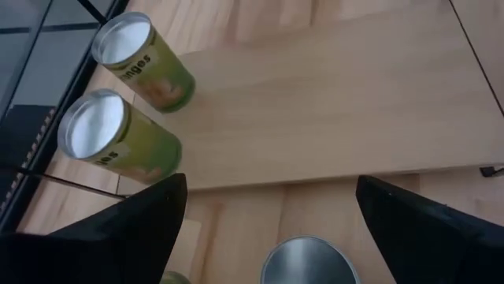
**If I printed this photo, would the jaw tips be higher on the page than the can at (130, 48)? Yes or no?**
No.

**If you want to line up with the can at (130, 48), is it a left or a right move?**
Left.

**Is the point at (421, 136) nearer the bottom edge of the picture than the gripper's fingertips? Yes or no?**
No.

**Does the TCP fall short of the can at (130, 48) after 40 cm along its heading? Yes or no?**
No.

